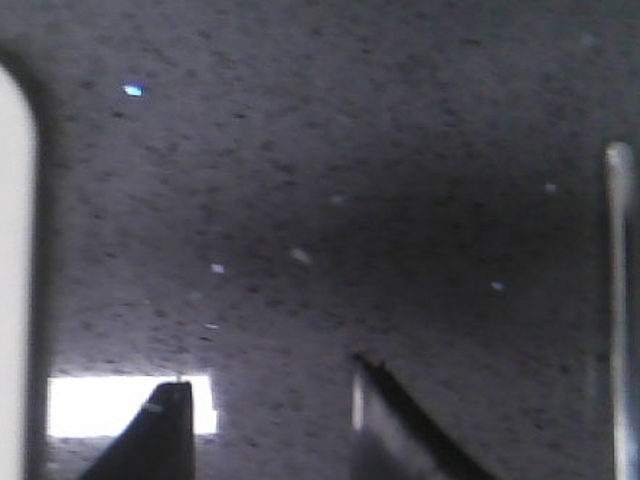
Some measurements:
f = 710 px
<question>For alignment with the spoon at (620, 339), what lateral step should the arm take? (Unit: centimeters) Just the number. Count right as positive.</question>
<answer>11.8</answer>
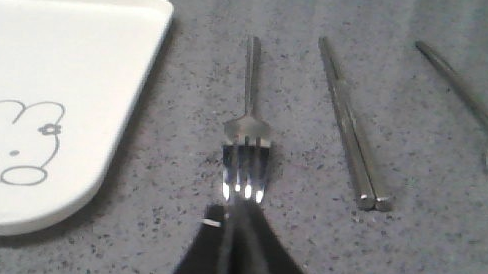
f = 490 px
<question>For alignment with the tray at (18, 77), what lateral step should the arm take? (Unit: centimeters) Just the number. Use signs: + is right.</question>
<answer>-13.4</answer>
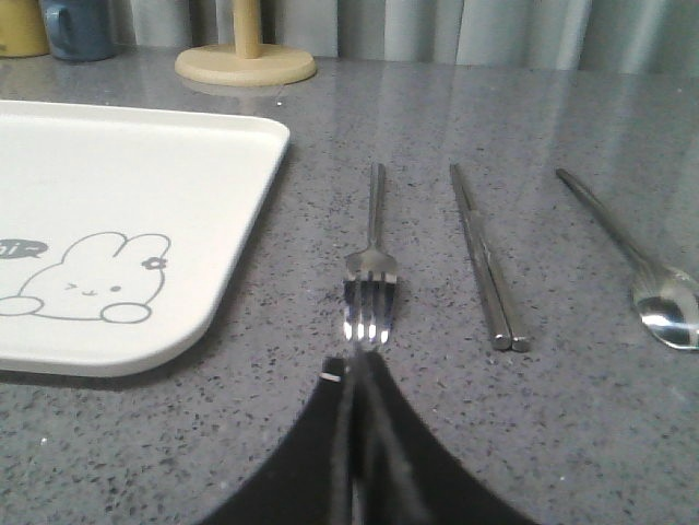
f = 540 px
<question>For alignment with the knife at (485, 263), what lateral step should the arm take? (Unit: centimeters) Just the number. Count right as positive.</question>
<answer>6.6</answer>
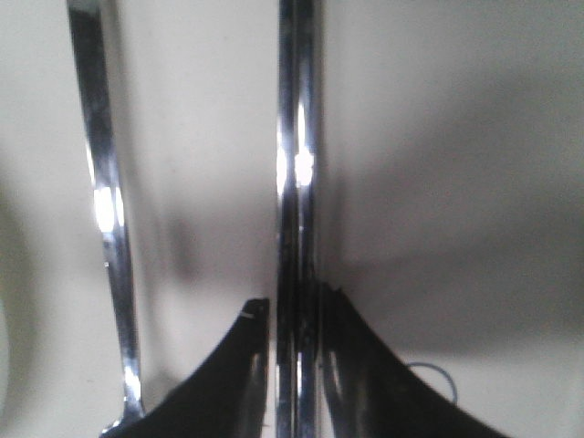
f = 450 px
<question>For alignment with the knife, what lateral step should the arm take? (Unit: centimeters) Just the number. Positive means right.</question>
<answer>-0.1</answer>
